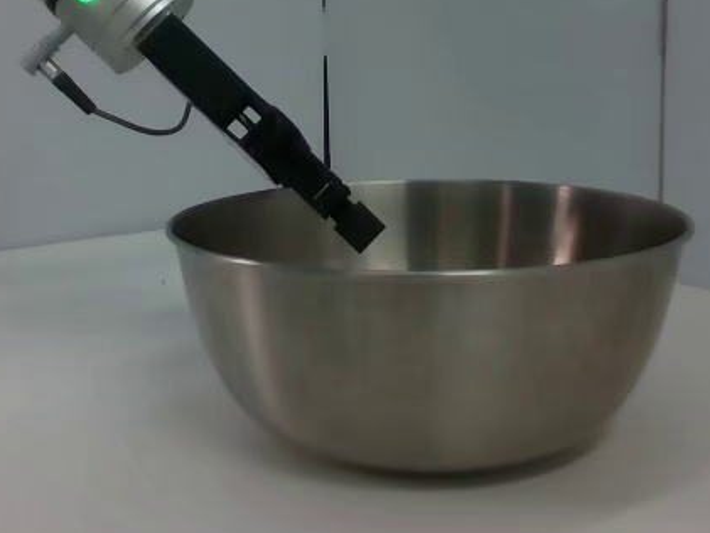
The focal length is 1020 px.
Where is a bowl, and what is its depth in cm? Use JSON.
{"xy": [489, 334], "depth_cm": 34.6}
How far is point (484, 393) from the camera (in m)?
0.36
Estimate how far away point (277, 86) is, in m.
0.97
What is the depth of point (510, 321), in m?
0.34
